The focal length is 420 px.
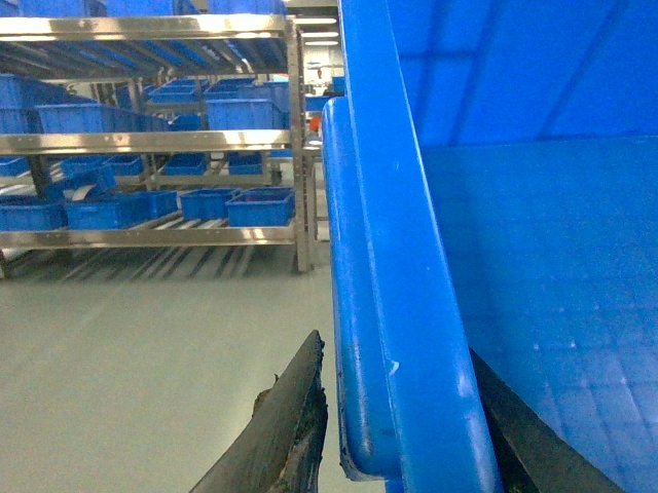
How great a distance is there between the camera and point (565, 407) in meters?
0.22

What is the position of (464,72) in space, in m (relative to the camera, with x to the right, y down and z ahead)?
(0.072, -0.105, 0.237)

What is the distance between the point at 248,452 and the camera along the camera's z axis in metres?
0.07

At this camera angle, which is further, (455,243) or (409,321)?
(455,243)

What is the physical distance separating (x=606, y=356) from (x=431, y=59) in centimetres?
19.5

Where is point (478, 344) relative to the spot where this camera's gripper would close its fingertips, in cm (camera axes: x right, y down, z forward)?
(7.1, 2.8, 13.7)

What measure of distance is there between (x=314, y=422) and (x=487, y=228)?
0.22 meters

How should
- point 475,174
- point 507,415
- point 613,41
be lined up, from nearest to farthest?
point 507,415
point 613,41
point 475,174

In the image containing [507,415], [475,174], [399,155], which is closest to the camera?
[507,415]

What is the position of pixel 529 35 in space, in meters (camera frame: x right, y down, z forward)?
(0.099, -0.115, 0.215)

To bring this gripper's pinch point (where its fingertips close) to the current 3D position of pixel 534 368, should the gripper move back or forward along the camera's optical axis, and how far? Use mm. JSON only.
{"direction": "forward", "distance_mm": 133}

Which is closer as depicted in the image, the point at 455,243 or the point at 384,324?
the point at 384,324

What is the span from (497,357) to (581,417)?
2.02 inches

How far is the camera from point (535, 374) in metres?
0.23

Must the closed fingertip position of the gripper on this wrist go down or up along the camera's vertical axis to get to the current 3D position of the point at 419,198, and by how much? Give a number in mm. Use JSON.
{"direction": "up", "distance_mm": 35}

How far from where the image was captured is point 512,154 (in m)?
0.30

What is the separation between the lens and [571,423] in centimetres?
21.9

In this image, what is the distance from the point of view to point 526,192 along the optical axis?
28.3 centimetres

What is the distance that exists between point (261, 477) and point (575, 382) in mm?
221

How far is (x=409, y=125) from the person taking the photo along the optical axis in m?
0.10

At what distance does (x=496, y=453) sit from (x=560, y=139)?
0.29 meters

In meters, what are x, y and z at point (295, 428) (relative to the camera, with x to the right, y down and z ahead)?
(-0.008, 0.033, 0.078)

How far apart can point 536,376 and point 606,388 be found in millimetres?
38

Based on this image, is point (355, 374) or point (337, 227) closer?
point (355, 374)

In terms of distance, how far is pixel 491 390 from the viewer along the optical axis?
7.9 centimetres

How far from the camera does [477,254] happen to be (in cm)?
26.9

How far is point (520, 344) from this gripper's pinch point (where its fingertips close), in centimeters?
17.2
